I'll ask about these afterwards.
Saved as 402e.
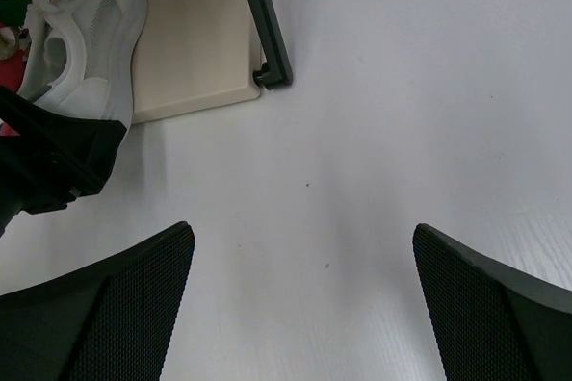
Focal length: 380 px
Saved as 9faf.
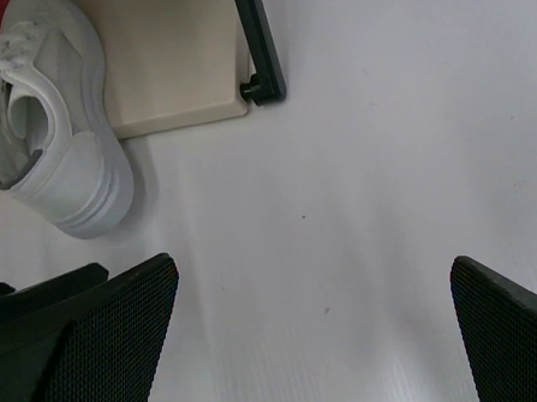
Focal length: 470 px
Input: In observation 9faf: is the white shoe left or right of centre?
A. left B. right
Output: A. left
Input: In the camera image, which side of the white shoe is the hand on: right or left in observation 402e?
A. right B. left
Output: A. right
